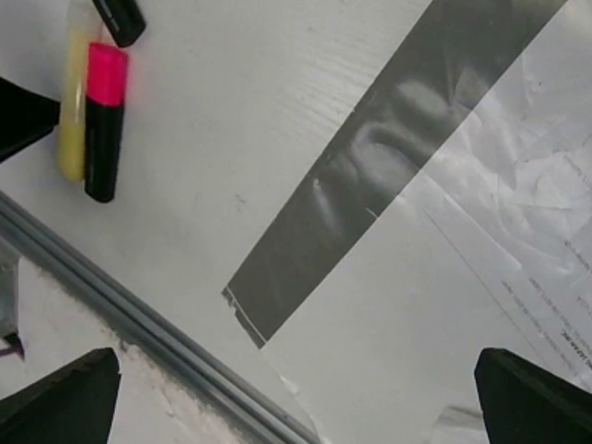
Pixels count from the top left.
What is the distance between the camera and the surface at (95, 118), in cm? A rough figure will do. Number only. 39
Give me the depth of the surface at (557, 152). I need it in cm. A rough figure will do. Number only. 22
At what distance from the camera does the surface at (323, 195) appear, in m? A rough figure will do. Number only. 0.30
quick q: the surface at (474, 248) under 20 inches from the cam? Yes
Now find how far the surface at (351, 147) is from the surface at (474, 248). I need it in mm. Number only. 77
